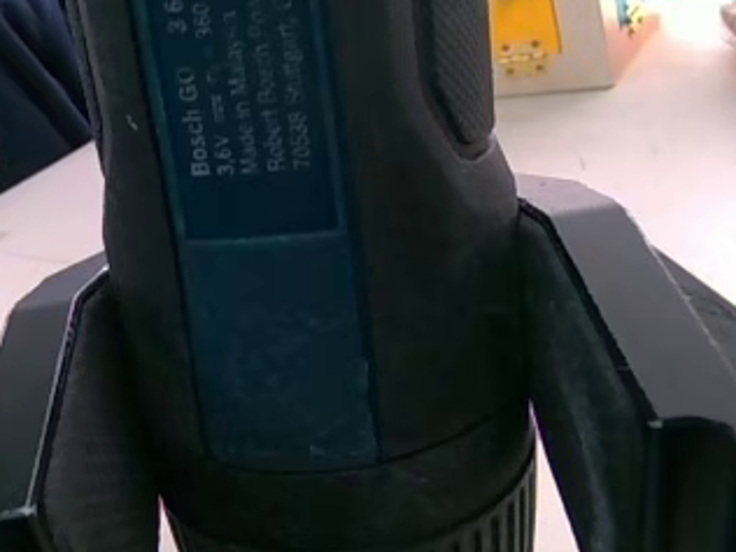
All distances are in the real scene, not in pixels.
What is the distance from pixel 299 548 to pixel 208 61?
1.70 inches

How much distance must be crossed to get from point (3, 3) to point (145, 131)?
854 mm

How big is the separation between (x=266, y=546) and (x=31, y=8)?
0.87 metres

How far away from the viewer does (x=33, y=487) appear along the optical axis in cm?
6.0

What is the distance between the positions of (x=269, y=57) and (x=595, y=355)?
0.03m

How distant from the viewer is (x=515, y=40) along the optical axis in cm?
54.7

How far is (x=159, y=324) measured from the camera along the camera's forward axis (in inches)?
2.98

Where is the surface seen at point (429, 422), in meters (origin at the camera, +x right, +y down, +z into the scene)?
(0.005, 0.012, 0.078)

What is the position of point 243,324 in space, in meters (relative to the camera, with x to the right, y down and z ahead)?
(-0.010, 0.004, 0.074)

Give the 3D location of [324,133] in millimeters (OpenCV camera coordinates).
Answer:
(-3, -11, 68)

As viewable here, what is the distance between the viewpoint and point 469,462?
0.08 metres

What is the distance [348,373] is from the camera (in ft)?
0.25

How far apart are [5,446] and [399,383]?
31 millimetres

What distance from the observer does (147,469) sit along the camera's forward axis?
0.08 metres

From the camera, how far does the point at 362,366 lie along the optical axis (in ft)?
0.25

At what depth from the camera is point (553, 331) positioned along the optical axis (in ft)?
0.25

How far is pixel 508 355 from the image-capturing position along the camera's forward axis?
0.08m

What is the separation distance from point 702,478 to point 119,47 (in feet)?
0.17
